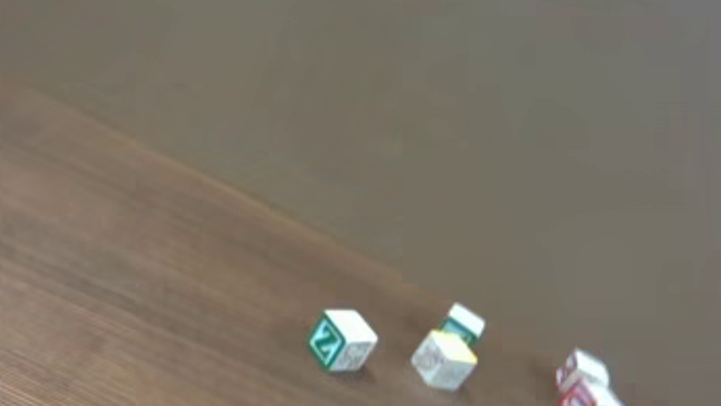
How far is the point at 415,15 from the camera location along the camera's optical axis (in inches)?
22.66

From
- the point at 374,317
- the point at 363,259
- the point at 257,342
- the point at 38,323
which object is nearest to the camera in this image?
the point at 38,323

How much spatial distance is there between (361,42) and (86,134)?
251 millimetres

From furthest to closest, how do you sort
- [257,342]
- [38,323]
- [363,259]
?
[363,259], [257,342], [38,323]

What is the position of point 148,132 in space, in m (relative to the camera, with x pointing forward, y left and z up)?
(0.619, 0.198, 0.066)

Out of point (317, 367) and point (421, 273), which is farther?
point (421, 273)

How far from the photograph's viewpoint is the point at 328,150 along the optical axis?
0.618m

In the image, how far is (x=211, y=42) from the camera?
58.8 centimetres

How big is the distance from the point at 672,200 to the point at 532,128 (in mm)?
138

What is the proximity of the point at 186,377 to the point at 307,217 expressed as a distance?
28.8cm

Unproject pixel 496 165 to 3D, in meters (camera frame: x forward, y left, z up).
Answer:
(0.617, -0.117, 0.032)

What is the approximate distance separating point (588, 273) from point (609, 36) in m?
0.210

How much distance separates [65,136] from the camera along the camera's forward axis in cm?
55.3

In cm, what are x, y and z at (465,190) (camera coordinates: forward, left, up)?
(62.7, -9.2, 1.0)

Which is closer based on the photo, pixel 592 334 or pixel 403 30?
pixel 403 30

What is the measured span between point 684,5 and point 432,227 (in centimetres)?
26.1

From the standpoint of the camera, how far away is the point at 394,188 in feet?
2.063

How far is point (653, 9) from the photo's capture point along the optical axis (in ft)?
1.863

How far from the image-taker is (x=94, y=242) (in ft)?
1.447

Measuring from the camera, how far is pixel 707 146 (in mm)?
604

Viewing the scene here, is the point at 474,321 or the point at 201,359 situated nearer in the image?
the point at 201,359

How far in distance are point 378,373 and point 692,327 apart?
34.8cm

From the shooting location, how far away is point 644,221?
630 mm
